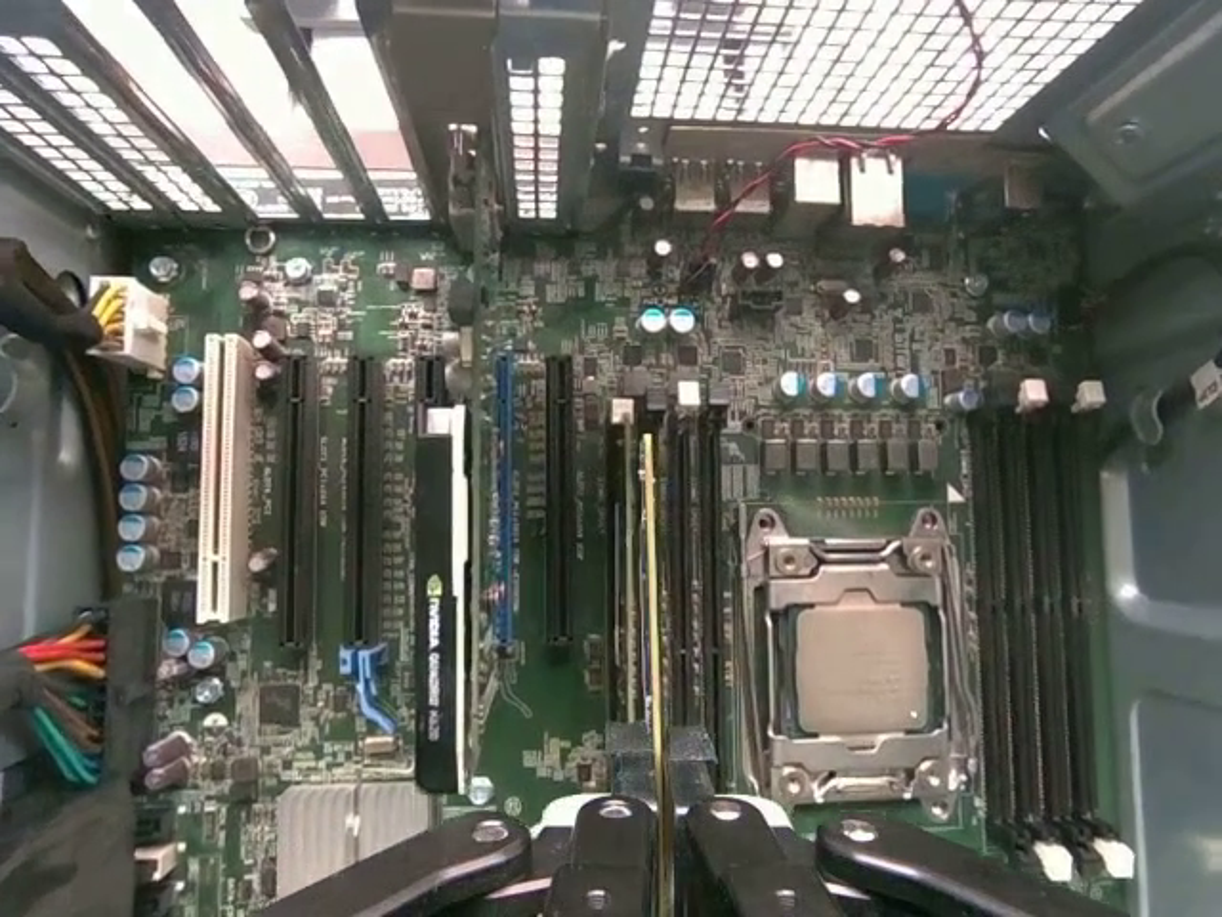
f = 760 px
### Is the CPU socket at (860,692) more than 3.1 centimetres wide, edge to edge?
Yes.

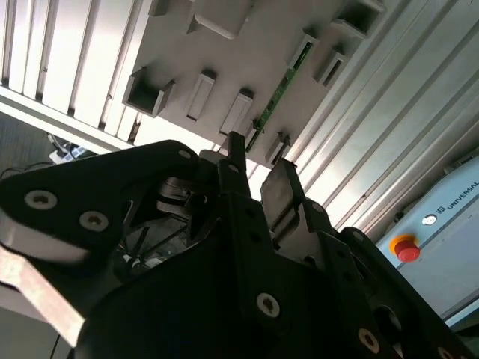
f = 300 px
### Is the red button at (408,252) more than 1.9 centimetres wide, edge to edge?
Yes.

